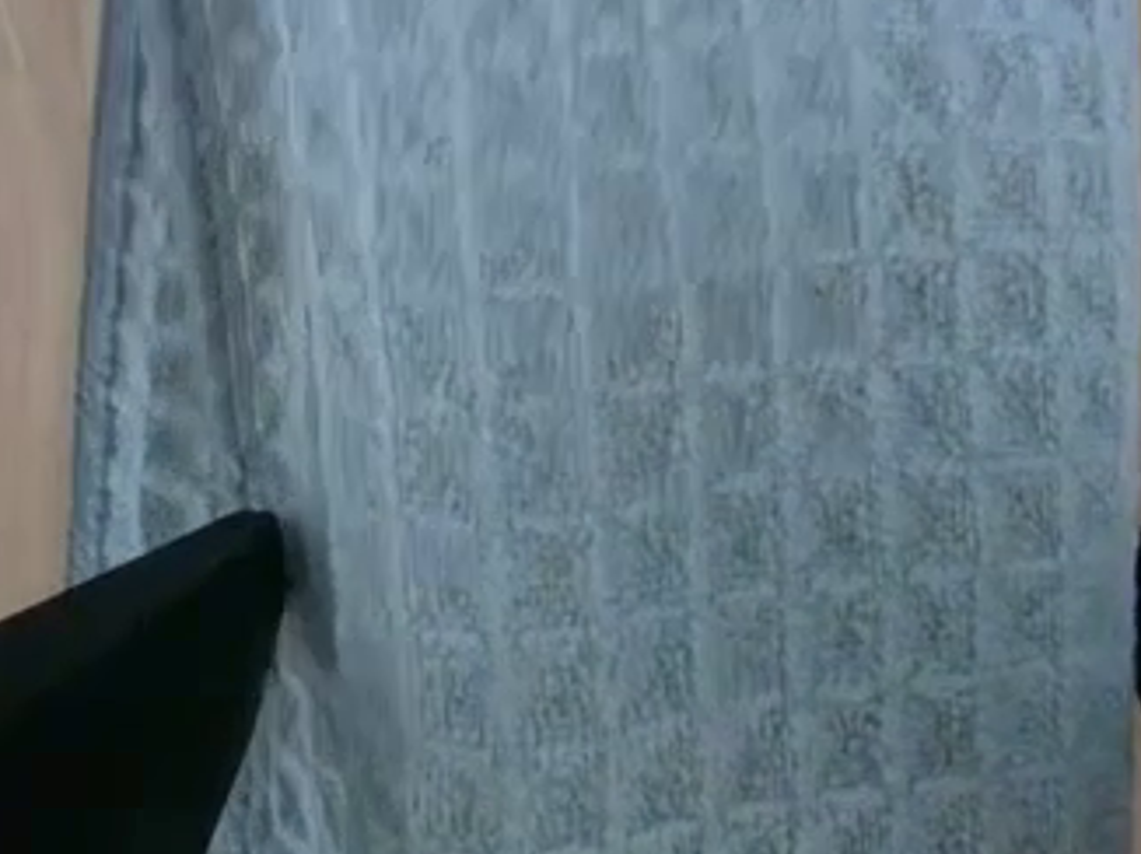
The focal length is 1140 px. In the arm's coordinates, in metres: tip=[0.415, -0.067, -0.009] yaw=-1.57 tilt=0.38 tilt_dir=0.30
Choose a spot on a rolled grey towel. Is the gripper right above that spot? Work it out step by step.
Rolled grey towel: at (628, 341)
Spot straight below the gripper: (706, 583)
Offset right in the picture ≈ -0.006 m
Offset up in the picture ≈ 0.023 m
Picture right, in the arm's axes = (cos(yaw), sin(yaw)) = (cos(-1.57), sin(-1.57)) = (0.001, -1.000)
Picture up, in the arm's axes = (-sin(yaw), cos(yaw)) = (1.000, 0.001)
Move = offset right × picture right + offset up × picture up = -0.006 × (0.001, -1.000) + 0.023 × (1.000, 0.001) = (0.023, 0.006) m
New position = tip + move = (0.415, -0.067) + (0.023, 0.006) = (0.438, -0.061) m
Length of the move = √(0.023² + 0.006²) = 0.024 m
Lined up (within 0.02 m)? 0.024 ≥ 0.02, so no
